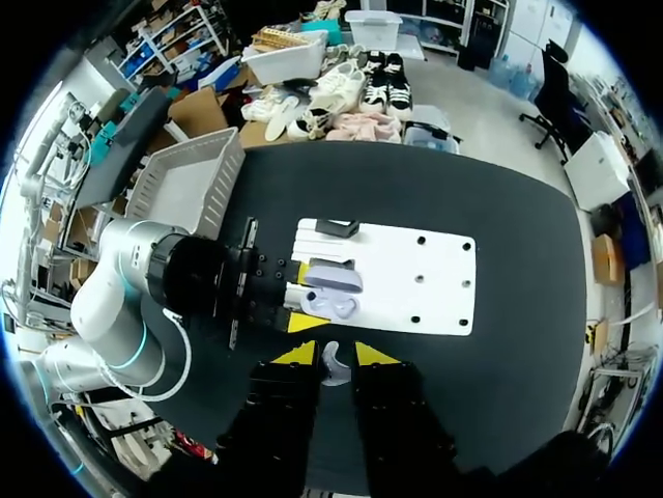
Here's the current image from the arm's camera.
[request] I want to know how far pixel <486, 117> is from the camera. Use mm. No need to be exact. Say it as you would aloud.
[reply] One thousand two hundred seventy-three millimetres.
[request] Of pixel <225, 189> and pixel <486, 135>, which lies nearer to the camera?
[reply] Pixel <225, 189>.
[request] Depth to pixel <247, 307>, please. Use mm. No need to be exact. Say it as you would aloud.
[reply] One hundred ninety-two millimetres.
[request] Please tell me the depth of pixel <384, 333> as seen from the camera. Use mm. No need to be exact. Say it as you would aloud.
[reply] Three hundred eight millimetres.
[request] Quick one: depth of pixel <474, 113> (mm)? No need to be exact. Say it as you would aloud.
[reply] One thousand two hundred ninety-five millimetres.
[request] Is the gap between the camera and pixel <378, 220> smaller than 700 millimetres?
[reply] Yep.
